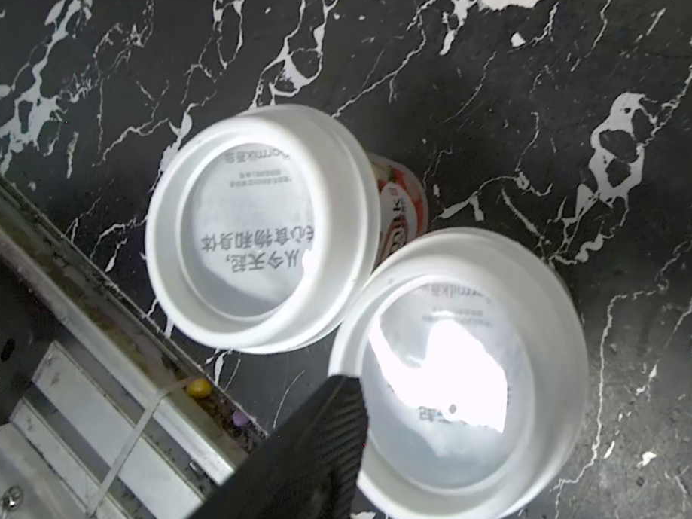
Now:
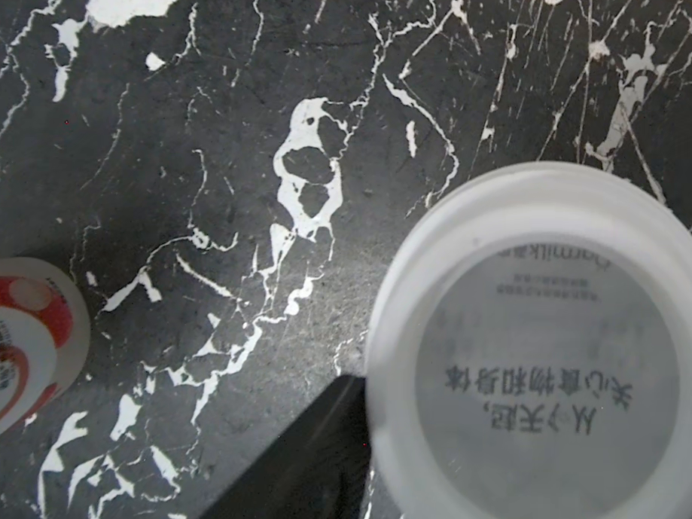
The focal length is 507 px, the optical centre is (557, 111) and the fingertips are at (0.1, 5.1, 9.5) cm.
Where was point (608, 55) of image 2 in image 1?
out of view
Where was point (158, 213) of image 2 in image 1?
[495, 154]
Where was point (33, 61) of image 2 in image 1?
[432, 22]
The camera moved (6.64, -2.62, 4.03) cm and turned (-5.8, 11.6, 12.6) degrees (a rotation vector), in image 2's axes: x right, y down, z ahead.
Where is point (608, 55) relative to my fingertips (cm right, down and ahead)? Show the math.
Same point in image 1: out of view, so can't triangulate
Depth by eye ≈ 16.9 cm
Right of the camera ≈ 1.7 cm
Down from the camera ≈ -1.7 cm
Offset = (right, down, depth) − fingertips = (1.7, -1.7, 16.9) − (0.1, 5.1, 9.5) = (1.6, -6.8, 7.4) cm
If I closed now, would that point be between the fingertips? no
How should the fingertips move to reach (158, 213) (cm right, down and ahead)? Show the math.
Same point in image 1: (495, 154)
Lens distortion: small
Without the rotation = (495, 154) rotated by (5.8, -11.6, -12.6) degrees = (394, 128)
Parallax in x = 394 − 158 = 236 px
Pixels from centre = 394 − 557 = -163 px
Depth = (focal length × move right − pixels from centre × move ahead) ÷ parallax = (507 × 6.64 − (-163) × 4.03) ÷ 236 = (3366.48 − (-656.89)) ÷ 236 = 4023.37 ÷ 236 = 17.0 cm
Right of the camera ≈ -13.4 cm
Down from the camera ≈ 3.2 cm
Offset = (right, down, depth) − fingertips = (-13.4, 3.2, 17.0) − (0.1, 5.1, 9.5) = (-13.5, -1.9, 7.5) cm
If I closed now, would that point be between the fingertips? no
